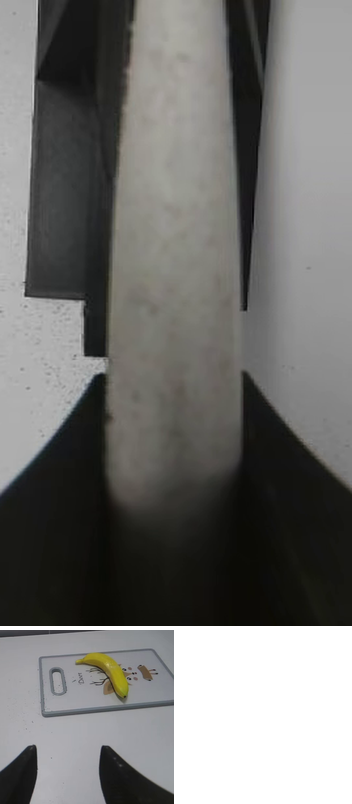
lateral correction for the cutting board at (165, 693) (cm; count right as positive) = 24.1
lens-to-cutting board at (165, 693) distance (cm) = 43.7
